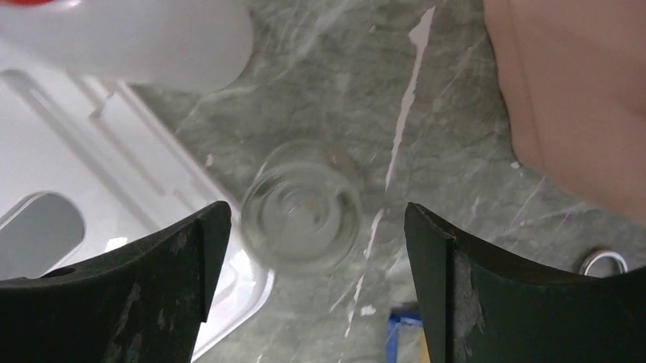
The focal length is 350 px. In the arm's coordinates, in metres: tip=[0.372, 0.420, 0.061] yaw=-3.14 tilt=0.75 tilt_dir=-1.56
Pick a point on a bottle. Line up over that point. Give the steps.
Bottle: pixel (144, 34)
Where the gripper would land: (320, 191)
Error right in the picture ≈ -0.045 m
Error up in the picture ≈ 0.061 m
Picture right, in the arm's axes = (cos(yaw), sin(yaw)) = (cos(-3.14), sin(-3.14)) = (-1.000, -0.002)
Picture up, in the arm's axes = (-sin(yaw), cos(yaw)) = (0.002, -1.000)
Move = error right × picture right + error up × picture up = -0.045 × (-1.000, -0.002) + 0.061 × (0.002, -1.000) = (0.045, -0.061) m
Target = tip + move = (0.372, 0.420) + (0.045, -0.061) = (0.417, 0.359) m
Distance to move = √(0.045² + (-0.061)²) = 0.076 m
Lined up before moving (within 0.02 m)? 0.076 ≥ 0.02, so no
